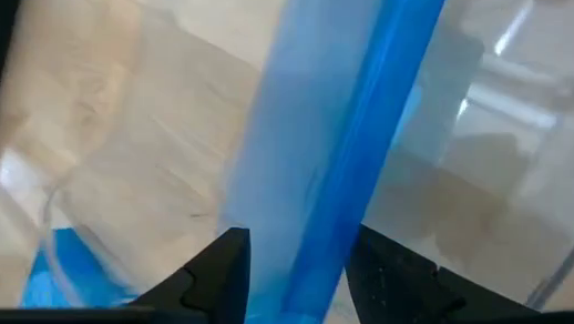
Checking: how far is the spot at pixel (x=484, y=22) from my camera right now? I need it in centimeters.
roughly 17 cm
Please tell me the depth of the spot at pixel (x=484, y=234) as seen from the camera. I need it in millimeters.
roughly 170 mm
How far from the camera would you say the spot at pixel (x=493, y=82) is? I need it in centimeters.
roughly 17 cm
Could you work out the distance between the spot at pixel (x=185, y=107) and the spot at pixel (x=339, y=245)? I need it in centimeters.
roughly 18 cm
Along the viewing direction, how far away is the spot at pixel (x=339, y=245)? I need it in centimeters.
roughly 10 cm
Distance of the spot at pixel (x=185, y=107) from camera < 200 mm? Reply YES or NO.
NO
